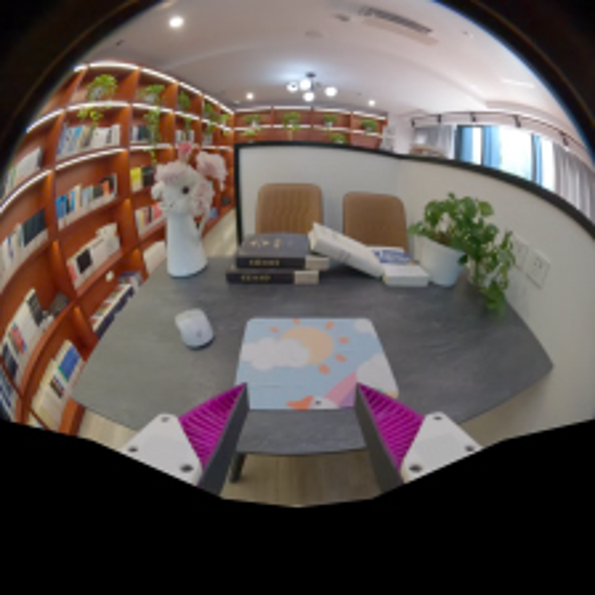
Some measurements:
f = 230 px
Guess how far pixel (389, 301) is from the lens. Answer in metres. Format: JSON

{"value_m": 0.541}

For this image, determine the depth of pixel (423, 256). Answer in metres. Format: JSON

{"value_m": 0.624}

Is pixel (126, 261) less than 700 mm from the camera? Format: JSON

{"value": false}

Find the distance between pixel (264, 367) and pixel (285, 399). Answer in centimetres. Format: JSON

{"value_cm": 7.1}

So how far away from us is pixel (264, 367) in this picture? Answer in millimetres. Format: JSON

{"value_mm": 369}

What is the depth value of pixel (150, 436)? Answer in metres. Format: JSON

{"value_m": 0.072}

